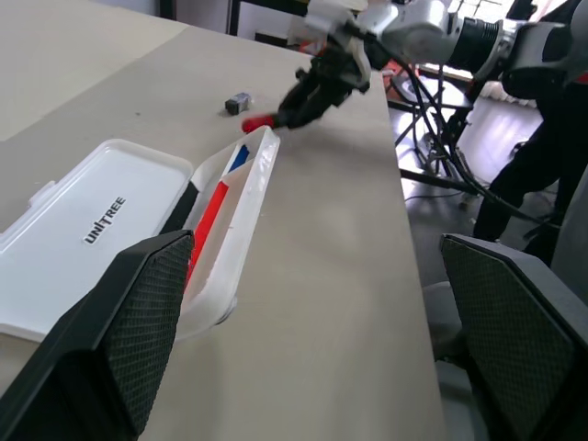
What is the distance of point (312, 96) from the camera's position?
1.302 feet

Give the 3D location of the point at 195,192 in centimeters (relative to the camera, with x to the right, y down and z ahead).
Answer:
(-8.2, -2.5, 30.3)

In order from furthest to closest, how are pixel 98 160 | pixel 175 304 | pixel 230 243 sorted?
pixel 98 160
pixel 230 243
pixel 175 304

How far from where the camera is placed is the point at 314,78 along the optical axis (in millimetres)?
393

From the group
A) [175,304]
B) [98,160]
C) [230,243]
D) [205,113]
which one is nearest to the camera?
[175,304]

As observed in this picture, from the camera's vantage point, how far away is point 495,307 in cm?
7.5

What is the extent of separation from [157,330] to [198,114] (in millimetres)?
412

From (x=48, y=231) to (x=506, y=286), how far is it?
259mm

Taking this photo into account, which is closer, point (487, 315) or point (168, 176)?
point (487, 315)

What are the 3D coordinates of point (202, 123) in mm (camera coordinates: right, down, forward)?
(-109, -118, 432)

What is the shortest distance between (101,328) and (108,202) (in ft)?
0.766

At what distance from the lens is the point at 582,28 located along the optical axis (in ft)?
1.086

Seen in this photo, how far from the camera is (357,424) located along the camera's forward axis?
0.659ft

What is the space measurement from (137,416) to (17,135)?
38.2cm

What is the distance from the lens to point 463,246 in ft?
0.304

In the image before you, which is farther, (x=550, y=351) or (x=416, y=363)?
(x=416, y=363)

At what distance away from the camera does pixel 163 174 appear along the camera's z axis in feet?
1.007

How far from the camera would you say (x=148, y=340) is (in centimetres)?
7.0

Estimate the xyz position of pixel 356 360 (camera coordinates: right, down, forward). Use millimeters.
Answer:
(40, 89, 232)

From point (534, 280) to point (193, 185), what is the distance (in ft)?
0.908

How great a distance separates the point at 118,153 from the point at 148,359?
0.947ft

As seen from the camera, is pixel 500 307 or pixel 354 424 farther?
pixel 354 424

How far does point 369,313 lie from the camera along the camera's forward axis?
26.6 cm
